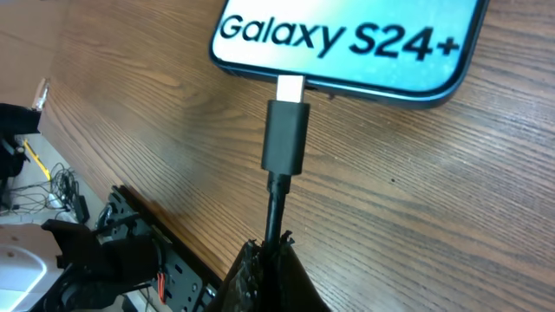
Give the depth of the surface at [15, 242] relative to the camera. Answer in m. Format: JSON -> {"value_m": 0.238}
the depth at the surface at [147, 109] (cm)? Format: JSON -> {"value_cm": 46.2}
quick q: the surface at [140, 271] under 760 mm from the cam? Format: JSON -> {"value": true}
